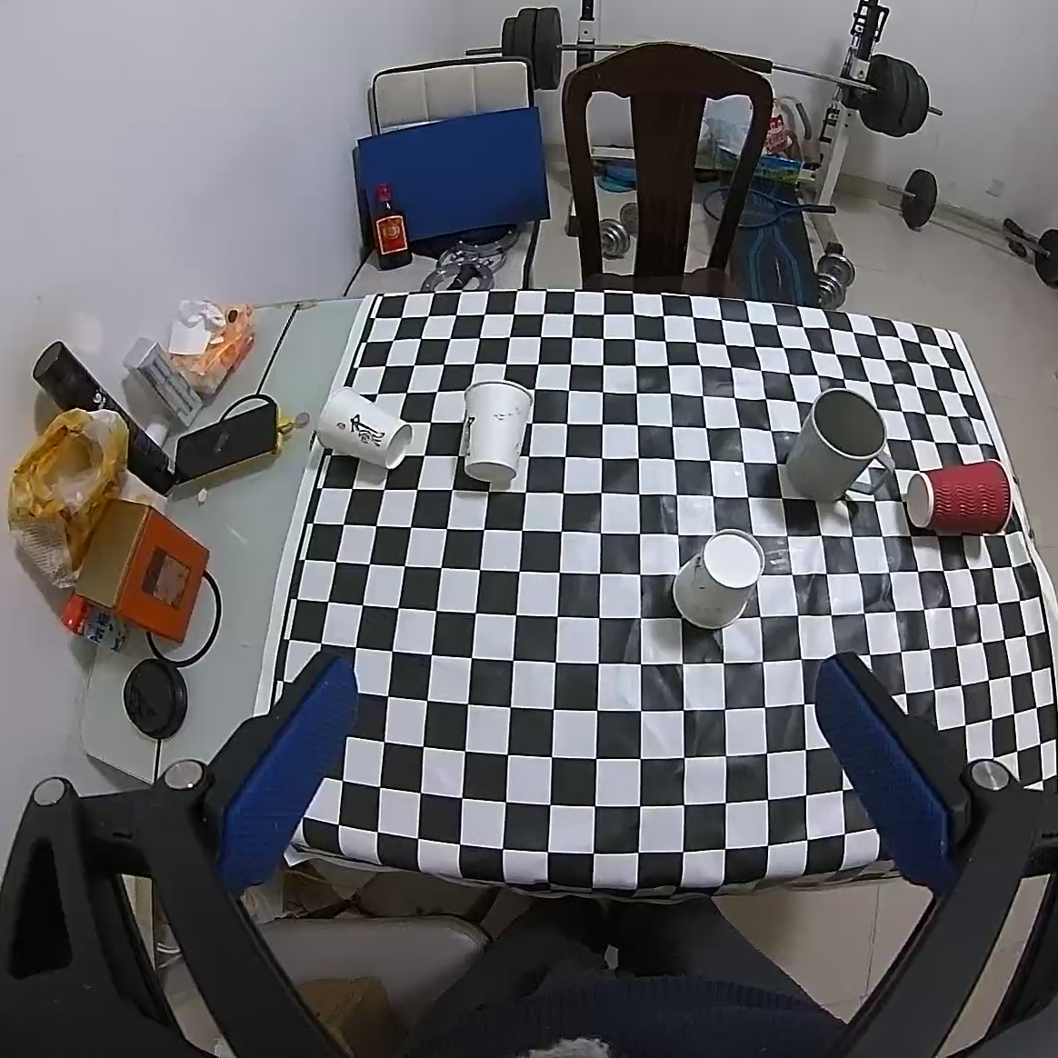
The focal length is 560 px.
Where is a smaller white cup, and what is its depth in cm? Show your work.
Pixel: (499, 407)
Opposite edges: (494, 484), (499, 380)
Size in pixels = √((499 - 494)² + (484 - 380)²) = 104 px
Actual size ≈ 10.3 cm
Depth = focal length · actual size / size in pixels = 560 · 10.3 / 104 = 55.5 cm
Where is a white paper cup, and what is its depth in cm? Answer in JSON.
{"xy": [353, 424], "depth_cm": 53.3}
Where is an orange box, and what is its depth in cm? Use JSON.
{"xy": [141, 572], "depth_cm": 41.1}
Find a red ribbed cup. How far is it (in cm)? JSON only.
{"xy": [969, 497], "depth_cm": 48.2}
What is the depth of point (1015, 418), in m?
1.508
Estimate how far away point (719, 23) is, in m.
1.477
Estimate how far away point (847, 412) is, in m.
0.516
